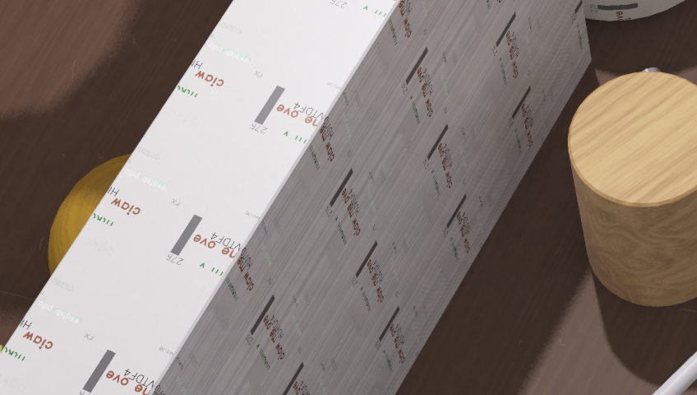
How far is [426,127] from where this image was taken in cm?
85.4

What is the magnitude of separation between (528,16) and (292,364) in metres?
0.165

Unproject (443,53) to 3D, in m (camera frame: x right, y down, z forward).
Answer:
(0.032, -0.049, 0.842)

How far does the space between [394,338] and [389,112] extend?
0.118 meters

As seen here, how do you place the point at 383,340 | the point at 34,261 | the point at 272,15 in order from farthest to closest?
the point at 34,261, the point at 383,340, the point at 272,15

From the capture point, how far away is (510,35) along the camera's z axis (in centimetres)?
89.3

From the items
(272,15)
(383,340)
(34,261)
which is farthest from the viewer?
(34,261)

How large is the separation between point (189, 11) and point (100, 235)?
10.90 inches

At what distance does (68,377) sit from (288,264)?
0.285 feet

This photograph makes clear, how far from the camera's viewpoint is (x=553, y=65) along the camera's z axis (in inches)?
37.27

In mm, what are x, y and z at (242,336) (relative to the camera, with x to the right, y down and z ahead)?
(-33, 44, 783)

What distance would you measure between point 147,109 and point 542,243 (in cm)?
17.5

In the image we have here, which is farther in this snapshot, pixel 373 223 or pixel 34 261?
pixel 34 261

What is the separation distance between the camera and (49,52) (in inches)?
40.63

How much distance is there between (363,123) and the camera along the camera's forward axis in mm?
804

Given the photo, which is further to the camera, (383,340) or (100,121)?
(100,121)

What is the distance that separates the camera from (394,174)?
844mm

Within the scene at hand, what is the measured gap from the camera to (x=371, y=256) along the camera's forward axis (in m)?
0.855

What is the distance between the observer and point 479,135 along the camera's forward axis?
0.904 m

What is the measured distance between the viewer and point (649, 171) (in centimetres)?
86.6

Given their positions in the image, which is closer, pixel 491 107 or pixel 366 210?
pixel 366 210

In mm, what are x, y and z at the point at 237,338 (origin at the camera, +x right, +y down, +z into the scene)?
(-35, 44, 779)

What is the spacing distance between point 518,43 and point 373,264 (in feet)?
0.344
